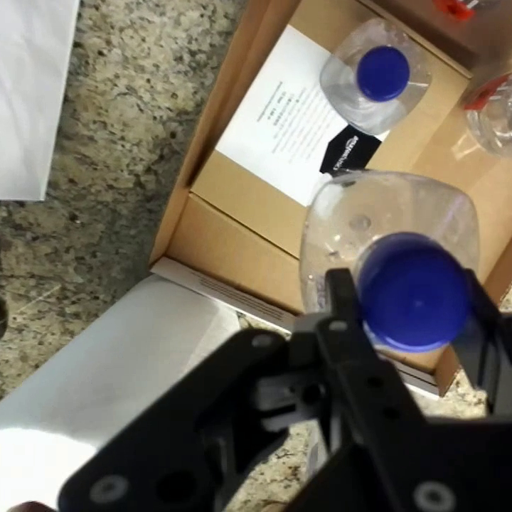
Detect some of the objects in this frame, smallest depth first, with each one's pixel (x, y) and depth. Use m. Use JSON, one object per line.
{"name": "white paper sheet", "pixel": [282, 131], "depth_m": 0.487}
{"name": "cardboard box", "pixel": [237, 190], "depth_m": 0.503}

